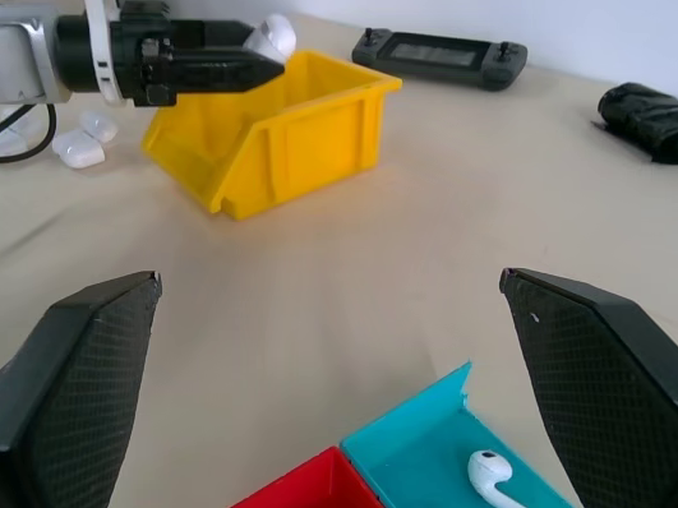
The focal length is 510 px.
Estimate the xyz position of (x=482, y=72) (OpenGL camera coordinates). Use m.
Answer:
(0.177, 0.227, -0.640)

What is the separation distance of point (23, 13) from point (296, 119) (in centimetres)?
18.4

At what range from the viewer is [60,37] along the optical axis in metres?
0.296

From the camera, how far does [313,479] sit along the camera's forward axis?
19.3cm

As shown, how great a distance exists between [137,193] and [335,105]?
201 millimetres

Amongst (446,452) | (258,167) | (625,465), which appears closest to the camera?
(625,465)

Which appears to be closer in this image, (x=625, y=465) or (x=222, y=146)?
(x=625, y=465)

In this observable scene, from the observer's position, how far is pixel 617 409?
69 millimetres

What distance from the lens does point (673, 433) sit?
6.1 cm

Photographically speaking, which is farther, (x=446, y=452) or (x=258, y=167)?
(x=258, y=167)

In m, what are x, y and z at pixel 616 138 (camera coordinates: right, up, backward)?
(0.275, 0.115, -0.518)

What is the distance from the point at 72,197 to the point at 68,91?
146mm

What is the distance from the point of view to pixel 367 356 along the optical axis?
0.963 feet

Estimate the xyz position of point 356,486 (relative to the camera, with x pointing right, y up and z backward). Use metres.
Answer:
(0.006, -0.086, -0.187)

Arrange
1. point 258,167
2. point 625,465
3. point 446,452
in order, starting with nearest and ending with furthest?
point 625,465
point 446,452
point 258,167

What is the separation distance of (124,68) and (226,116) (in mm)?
151

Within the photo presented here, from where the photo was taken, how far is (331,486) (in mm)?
205

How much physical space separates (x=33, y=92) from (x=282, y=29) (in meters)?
0.164

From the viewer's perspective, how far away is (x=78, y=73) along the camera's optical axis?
1.000 feet

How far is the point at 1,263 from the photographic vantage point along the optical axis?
35.9 centimetres

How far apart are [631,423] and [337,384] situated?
0.723ft

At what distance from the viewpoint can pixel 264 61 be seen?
12.66 inches

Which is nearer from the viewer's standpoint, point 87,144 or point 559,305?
point 559,305
